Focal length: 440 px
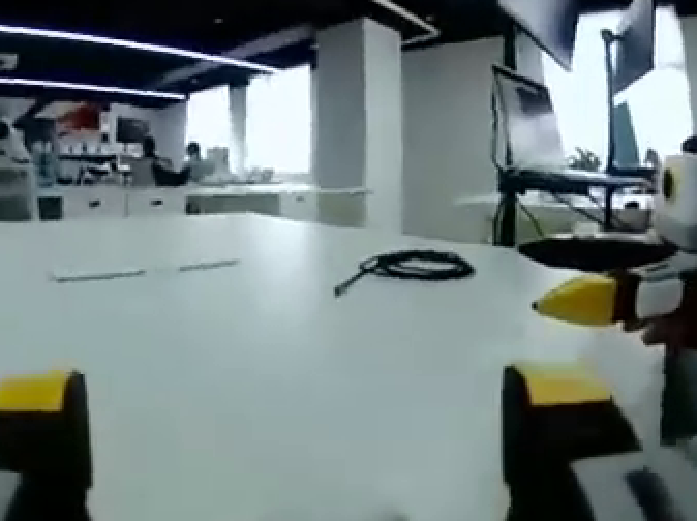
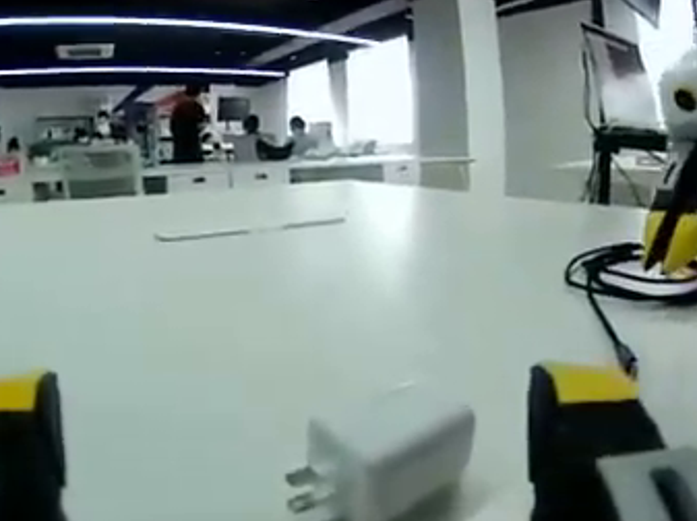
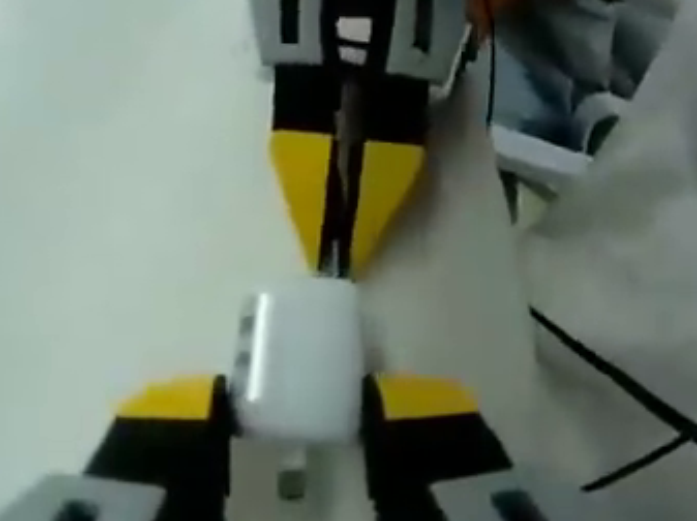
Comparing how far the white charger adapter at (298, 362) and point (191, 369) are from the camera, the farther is point (191, 369).
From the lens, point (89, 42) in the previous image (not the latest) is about 4.44 meters away.
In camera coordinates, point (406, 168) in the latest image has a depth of 0.14 meters.
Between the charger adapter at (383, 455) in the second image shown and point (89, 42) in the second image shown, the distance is 6.17 meters.
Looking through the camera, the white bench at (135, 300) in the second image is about 0.33 meters away.
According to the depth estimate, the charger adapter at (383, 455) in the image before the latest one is 0.12 meters from the camera.
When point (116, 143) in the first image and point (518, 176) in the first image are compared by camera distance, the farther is point (116, 143) in the first image.
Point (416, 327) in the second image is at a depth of 0.29 meters.
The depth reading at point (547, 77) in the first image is 4.23 meters.
